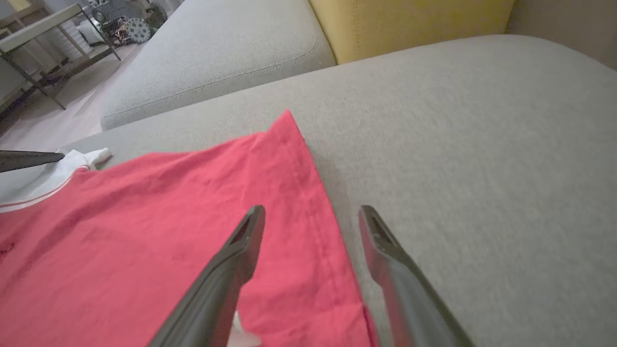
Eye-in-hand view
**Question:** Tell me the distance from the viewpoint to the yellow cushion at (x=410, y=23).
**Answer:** Approx. 413 mm

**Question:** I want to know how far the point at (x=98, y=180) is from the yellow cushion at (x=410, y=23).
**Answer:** Approx. 500 mm

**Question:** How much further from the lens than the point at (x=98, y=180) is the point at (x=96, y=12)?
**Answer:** Approx. 2008 mm

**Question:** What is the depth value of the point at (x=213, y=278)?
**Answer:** Approx. 70 mm

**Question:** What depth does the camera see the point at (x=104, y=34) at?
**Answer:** Approx. 2333 mm

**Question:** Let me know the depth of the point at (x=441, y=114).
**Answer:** Approx. 223 mm

